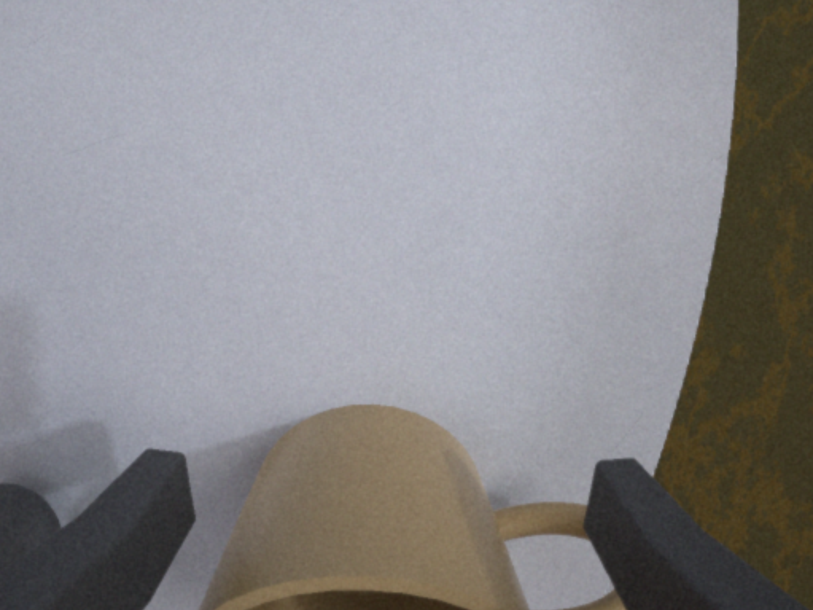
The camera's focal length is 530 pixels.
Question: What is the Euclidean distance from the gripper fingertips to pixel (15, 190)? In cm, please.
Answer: The gap is 14.9 cm.

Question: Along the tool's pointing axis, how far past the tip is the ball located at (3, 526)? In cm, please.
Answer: 1.5 cm.

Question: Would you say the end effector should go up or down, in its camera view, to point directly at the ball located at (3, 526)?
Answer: It has to go down to point at the ball located at (3, 526).

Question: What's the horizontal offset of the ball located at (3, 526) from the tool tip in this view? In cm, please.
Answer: Maybe 12.3 cm to the left.

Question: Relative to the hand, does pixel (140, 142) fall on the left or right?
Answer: Should be left.

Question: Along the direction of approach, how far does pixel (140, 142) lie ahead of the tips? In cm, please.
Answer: Pixel (140, 142): 5.3 cm.

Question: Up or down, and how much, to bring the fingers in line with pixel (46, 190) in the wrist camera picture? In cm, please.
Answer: Just 6.6 cm up.

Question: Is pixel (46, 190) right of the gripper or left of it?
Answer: That's left.

